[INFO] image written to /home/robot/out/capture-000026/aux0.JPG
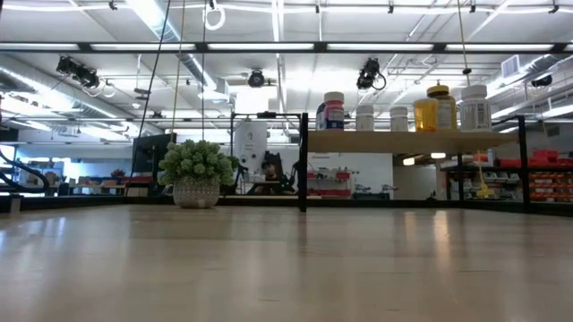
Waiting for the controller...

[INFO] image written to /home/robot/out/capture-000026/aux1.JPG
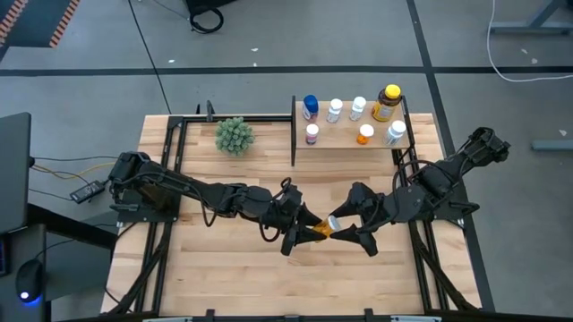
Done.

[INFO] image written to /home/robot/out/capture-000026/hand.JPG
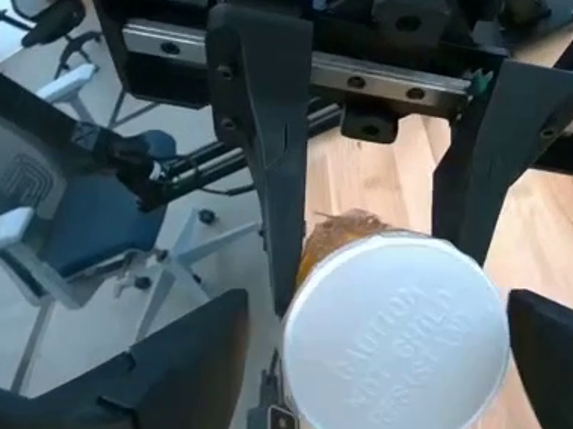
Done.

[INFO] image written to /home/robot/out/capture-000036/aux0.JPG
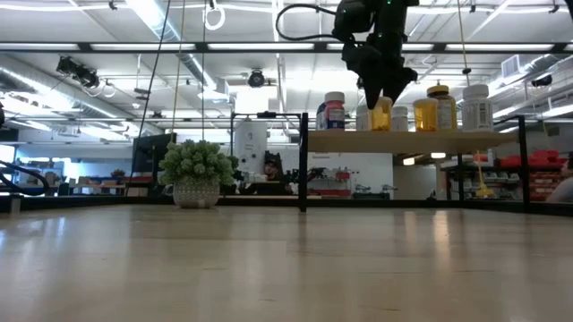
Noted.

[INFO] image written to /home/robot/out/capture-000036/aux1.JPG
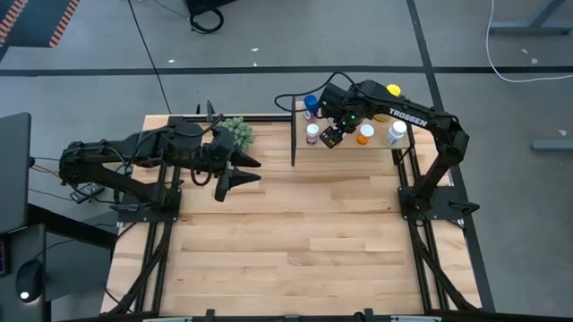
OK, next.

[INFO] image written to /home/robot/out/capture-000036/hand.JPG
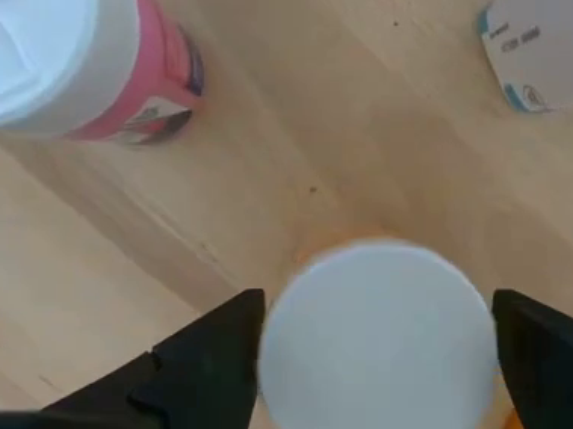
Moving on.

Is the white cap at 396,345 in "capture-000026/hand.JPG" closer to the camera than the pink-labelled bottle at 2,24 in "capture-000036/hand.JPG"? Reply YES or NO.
NO
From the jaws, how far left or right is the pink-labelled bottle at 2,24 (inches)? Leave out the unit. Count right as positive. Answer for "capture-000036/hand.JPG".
-2.3
